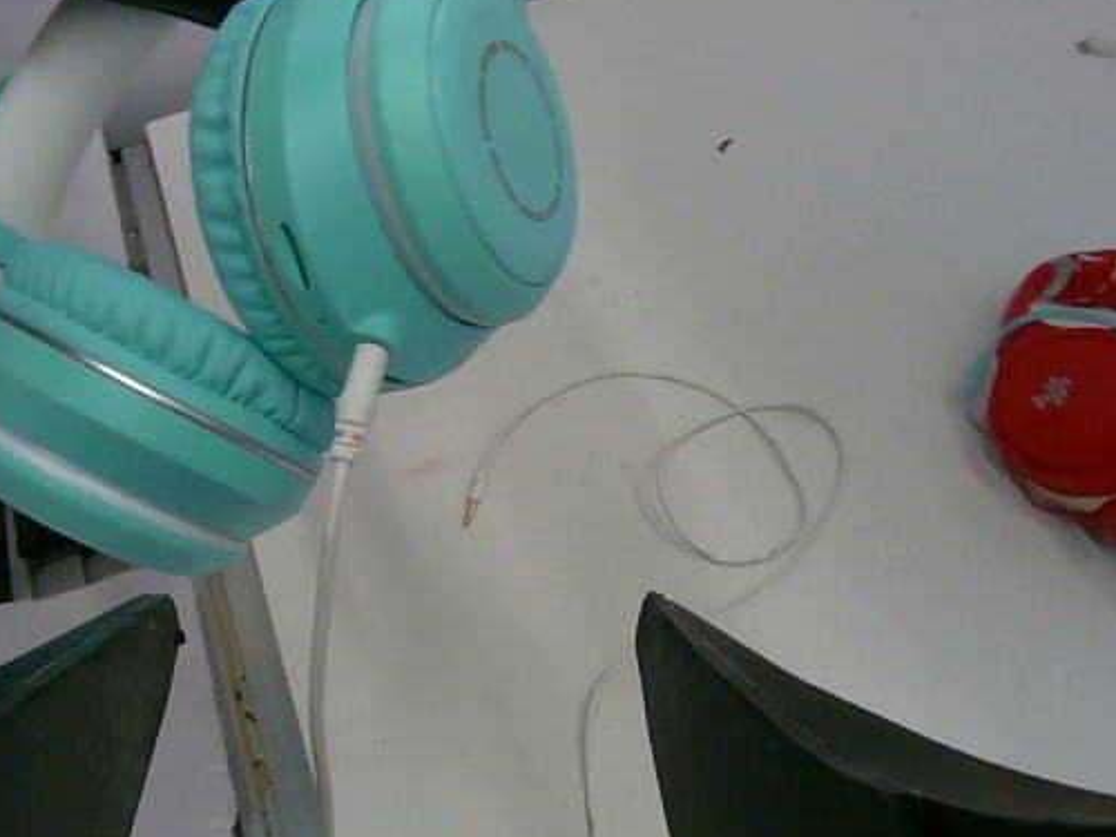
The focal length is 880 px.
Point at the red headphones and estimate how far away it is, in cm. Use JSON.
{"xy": [1063, 382], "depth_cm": 39.4}
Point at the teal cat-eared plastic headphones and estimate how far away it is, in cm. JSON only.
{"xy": [385, 168], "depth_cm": 14.9}
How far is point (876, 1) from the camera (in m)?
0.658
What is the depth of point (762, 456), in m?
0.463
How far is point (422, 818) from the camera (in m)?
0.389
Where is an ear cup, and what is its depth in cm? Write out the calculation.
Position in the image: (126, 416)
Edges: (77, 539), (194, 305)
Span in pixels = √((194 − 77)² + (539 − 305)²) = 262 px
Actual span ≈ 5.7 cm
Distance from the camera = focal length × actual span / span in pixels = 880 × 5.7 / 262 = 19.1 cm
